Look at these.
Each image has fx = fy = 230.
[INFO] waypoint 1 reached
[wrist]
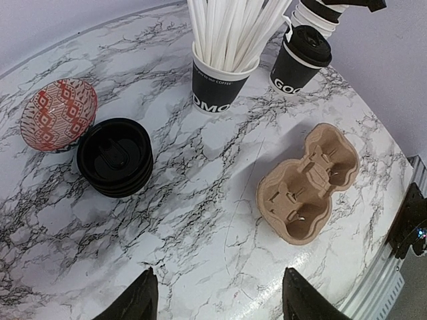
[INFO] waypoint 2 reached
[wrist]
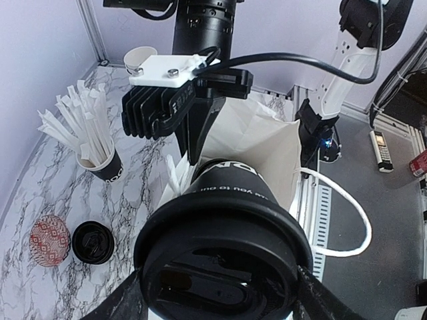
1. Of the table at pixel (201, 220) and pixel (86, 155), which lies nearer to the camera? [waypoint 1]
pixel (86, 155)
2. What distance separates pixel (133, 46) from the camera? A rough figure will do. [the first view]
378mm
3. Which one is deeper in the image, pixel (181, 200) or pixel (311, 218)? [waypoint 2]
pixel (311, 218)
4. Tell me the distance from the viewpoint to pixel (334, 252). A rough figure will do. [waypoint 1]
304mm
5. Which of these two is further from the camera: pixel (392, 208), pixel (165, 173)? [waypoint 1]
pixel (392, 208)
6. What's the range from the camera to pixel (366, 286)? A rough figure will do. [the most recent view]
407mm
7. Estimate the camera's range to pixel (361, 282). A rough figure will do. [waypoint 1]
294mm
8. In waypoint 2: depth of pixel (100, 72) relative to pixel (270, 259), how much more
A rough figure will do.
604mm
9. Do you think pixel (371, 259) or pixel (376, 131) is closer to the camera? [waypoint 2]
pixel (371, 259)
